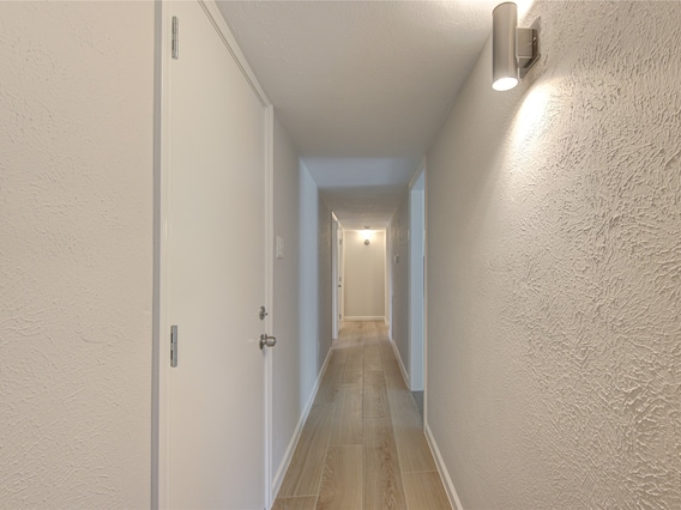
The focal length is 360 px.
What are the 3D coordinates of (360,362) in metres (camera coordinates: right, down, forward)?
(0.26, 1.43, 4.80)

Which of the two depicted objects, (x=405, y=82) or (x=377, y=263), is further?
(x=377, y=263)

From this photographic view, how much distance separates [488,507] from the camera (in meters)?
1.41

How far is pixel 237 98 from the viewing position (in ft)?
4.68

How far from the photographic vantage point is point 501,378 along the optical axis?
1282 millimetres

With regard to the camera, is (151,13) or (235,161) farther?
(235,161)

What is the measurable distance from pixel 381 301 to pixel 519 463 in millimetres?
7449

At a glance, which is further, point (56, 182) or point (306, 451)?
point (306, 451)

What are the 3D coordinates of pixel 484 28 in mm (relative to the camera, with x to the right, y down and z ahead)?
(514, -812, 1308)

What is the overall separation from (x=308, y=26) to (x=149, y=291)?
1042 millimetres

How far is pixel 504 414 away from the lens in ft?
4.13

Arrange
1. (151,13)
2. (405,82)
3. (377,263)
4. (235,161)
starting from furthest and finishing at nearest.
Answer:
(377,263) → (405,82) → (235,161) → (151,13)

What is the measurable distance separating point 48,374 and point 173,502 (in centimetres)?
56

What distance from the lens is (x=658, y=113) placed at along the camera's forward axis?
1.99 ft

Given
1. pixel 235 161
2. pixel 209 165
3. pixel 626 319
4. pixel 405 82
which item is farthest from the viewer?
pixel 405 82

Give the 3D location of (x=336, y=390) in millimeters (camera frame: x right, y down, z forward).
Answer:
(-48, 1387, 3671)

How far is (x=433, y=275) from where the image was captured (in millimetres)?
2469

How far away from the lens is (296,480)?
6.97ft

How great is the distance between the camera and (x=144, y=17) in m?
0.81

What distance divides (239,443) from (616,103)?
1559 mm

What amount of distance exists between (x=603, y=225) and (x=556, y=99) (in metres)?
0.37

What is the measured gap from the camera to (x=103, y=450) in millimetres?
670

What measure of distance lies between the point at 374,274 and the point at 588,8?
7.82 metres
